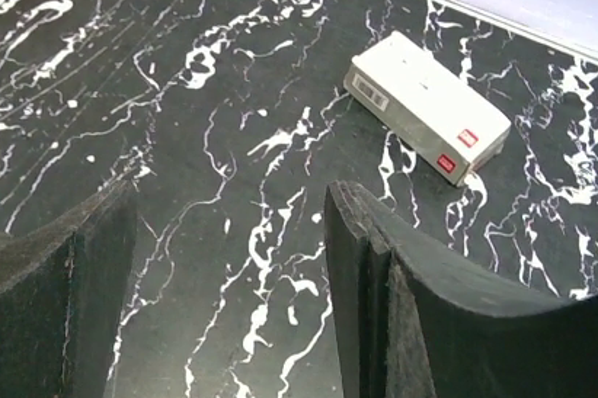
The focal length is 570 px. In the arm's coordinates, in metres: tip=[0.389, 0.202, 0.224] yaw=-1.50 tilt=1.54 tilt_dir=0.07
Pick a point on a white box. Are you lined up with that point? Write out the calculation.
White box: pixel (437, 114)
Where the gripper would land if lowered vertically: (203, 385)
Error right in the picture ≈ 0.155 m
Error up in the picture ≈ 0.171 m
Picture right, in the arm's axes = (cos(yaw), sin(yaw)) = (cos(-1.50), sin(-1.50)) = (0.071, -0.997)
Picture up, in the arm's axes = (-sin(yaw), cos(yaw)) = (0.997, 0.071)
Move = error right × picture right + error up × picture up = 0.155 × (0.071, -0.997) + 0.171 × (0.997, 0.071) = (0.181, -0.142) m
New position = tip + move = (0.389, 0.202) + (0.181, -0.142) = (0.570, 0.060) m
Length of the move = √(0.181² + (-0.142)²) = 0.230 m
Lined up (within 0.02 m)? 0.230 ≥ 0.02, so no
